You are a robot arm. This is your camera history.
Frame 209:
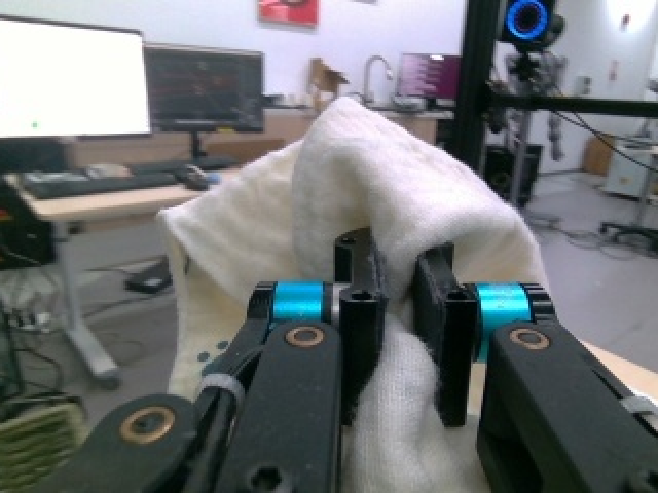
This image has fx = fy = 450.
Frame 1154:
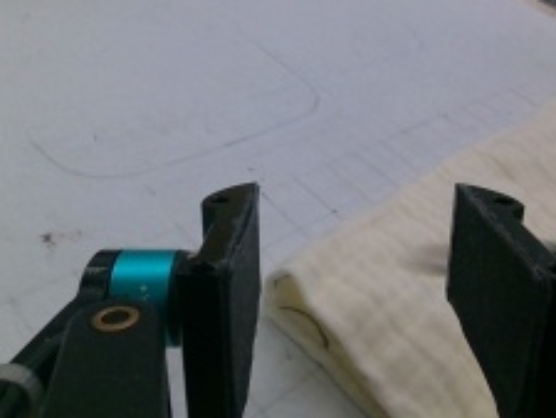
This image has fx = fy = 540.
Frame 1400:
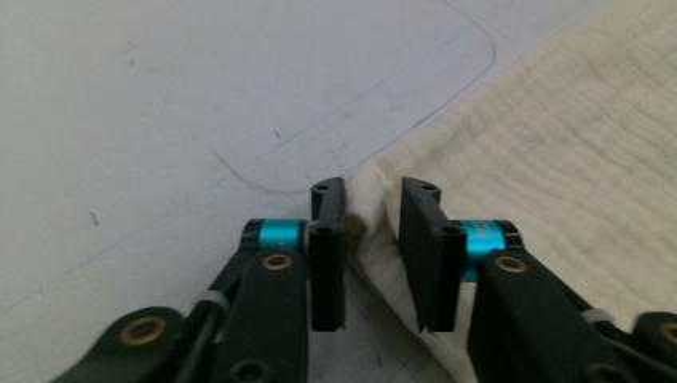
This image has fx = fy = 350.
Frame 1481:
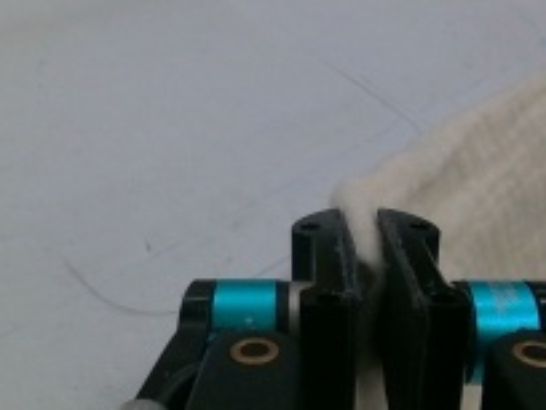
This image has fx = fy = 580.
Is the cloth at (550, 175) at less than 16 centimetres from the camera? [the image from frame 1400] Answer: yes
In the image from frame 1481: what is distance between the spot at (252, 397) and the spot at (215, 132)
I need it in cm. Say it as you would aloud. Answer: seventeen centimetres
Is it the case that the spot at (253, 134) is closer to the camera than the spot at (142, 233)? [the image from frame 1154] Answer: no
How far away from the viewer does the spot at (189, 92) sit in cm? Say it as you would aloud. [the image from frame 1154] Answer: twenty-seven centimetres
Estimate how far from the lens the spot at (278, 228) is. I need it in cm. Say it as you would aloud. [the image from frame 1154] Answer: twenty-one centimetres
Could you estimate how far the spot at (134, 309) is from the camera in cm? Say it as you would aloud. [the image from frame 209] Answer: two hundred five centimetres
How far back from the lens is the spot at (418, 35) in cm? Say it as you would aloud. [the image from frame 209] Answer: three hundred sixty centimetres
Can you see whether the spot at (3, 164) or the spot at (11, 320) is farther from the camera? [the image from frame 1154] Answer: the spot at (3, 164)
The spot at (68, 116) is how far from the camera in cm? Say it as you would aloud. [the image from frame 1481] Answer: twenty-two centimetres
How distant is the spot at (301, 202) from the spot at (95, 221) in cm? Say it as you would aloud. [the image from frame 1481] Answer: seven centimetres
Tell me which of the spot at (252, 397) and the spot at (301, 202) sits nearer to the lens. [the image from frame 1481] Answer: the spot at (252, 397)
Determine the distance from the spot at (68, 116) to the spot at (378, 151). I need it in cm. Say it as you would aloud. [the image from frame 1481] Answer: twelve centimetres
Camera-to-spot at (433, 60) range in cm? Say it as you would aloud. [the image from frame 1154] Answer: thirty-six centimetres
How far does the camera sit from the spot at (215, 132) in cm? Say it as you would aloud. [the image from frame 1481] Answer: twenty-three centimetres
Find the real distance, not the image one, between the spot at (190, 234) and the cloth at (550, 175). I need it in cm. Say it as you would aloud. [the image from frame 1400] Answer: twelve centimetres
